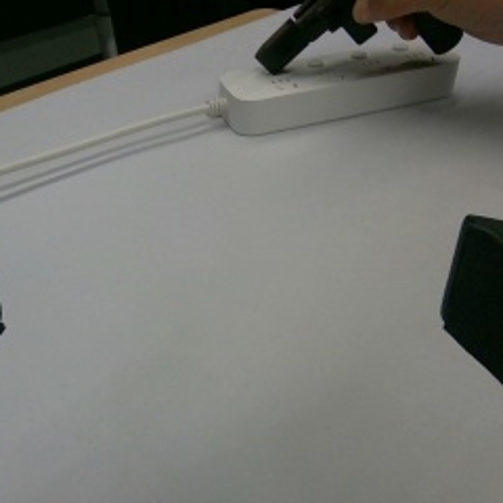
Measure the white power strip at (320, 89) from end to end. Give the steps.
Actual size ≈ 19.6 cm
Edges: (226, 105), (456, 67)
Size in pixels = sqrt((456 - 226)^2 + (105 - 67)^2) = 233 px
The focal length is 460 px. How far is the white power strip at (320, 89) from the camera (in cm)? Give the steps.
Depth = focal length * actual size / size in pixels = 460 * 19.6 / 233 = 38.7 cm
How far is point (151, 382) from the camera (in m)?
0.205
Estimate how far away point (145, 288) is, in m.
0.252
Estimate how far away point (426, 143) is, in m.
0.343
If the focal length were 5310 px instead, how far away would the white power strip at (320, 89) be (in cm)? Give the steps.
Depth = focal length * actual size / size in pixels = 5310 * 19.6 / 233 = 446.7 cm
